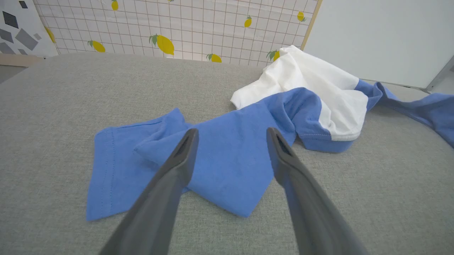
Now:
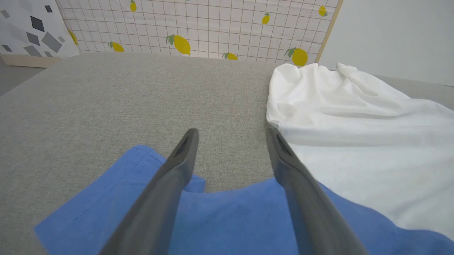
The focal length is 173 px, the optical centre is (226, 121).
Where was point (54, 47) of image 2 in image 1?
[29, 45]
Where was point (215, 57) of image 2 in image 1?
[199, 58]
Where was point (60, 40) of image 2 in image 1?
[35, 37]
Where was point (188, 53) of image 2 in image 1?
[171, 53]
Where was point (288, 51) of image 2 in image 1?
[269, 53]
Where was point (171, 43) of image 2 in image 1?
[155, 43]
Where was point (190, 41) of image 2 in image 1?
[174, 42]
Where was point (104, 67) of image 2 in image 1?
[88, 68]
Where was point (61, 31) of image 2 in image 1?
[37, 28]
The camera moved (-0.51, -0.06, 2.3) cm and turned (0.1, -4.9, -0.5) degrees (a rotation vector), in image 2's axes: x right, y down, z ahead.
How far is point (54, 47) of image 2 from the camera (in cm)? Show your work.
In image 1: (29, 45)
Lens distortion: too large to triangulate
Depth ≈ 89.7 cm
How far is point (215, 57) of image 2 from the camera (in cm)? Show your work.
In image 1: (199, 58)
Lens distortion: small
Corrected for the turn = (199, 58) rotated by (-0.1, 4.9, 0.5) degrees = (215, 59)
Parallax in y = 59 - 57 = 2 px, too small to triangulate
Depth ≈ 89.2 cm
